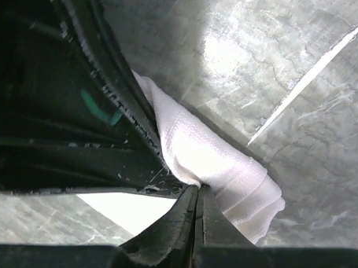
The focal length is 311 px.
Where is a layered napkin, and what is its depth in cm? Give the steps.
Location: (216, 161)
Edges: (177, 178), (216, 134)
Apparent span = √((216 - 177)² + (178 - 134)²) = 59 px
True span ≈ 2.6 cm
Distance = focal length · true span / apparent span = 311 · 2.6 / 59 = 13.7 cm
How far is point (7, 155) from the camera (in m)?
0.107
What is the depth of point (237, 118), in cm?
13.6
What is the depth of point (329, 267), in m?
0.032
